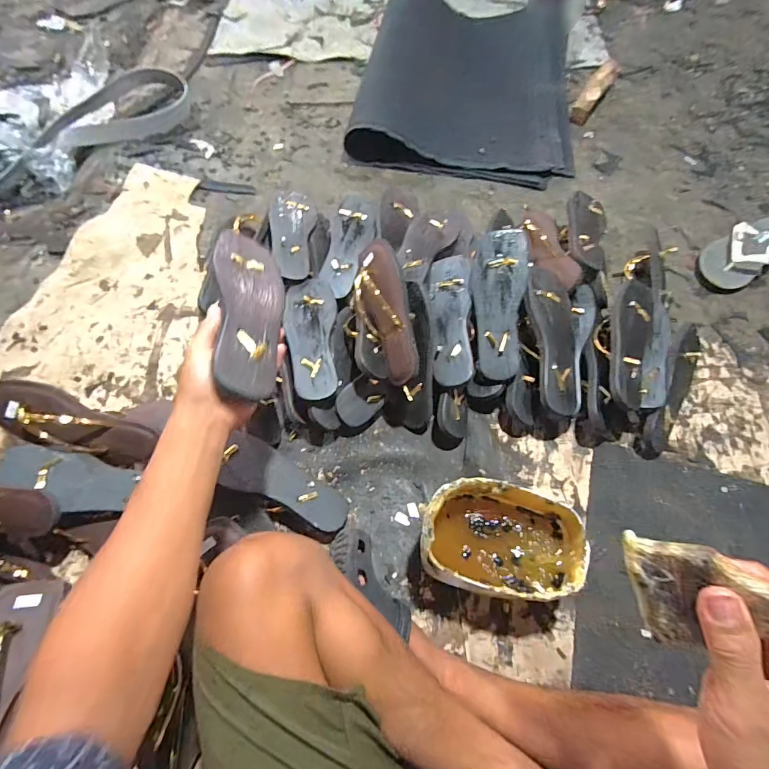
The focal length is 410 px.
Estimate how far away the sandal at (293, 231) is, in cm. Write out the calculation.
Endpoints: (292, 191), (292, 281)
Actual size ≈ 16.9 cm
Size in the image = 281 − 191 = 90 px
Depth = focal length × actual size ÷ size in the image = 410 × 16.9 ÷ 90 = 77.0 cm
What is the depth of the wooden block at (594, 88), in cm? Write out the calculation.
Endpoints: (615, 61), (571, 122)
Actual size ≈ 19.9 cm
Size in the image = √((615 − 571)² + (122 − 61)²) = 75 px
Depth = focal length × actual size ÷ size in the image = 410 × 19.9 ÷ 75 = 108.8 cm
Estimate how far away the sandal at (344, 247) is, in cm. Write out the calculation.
Endpoints: (366, 198), (326, 284)
Actual size ≈ 18.1 cm
Size in the image = √((366 − 326)² + (284 − 198)²) = 95 px
Depth = focal length × actual size ÷ size in the image = 410 × 18.1 ÷ 95 = 78.1 cm
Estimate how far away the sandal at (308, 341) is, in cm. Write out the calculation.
Endpoints: (311, 278), (313, 404)
Actual size ≈ 21.0 cm
Size in the image = √((313 − 311)² + (404 − 278)²) = 126 px
Depth = focal length × actual size ÷ size in the image = 410 × 21.0 ÷ 126 = 68.3 cm
